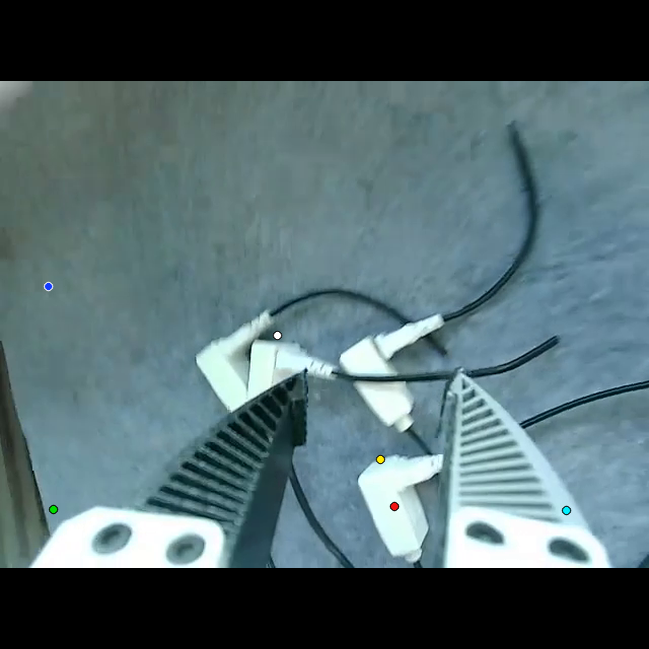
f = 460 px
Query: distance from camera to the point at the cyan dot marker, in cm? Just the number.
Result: 8.0
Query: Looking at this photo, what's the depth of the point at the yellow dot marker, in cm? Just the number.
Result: 28.8
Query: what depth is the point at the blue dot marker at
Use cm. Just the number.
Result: 39.3
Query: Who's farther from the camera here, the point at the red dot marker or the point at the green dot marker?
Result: point at the green dot marker
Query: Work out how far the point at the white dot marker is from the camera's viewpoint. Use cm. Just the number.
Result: 31.1
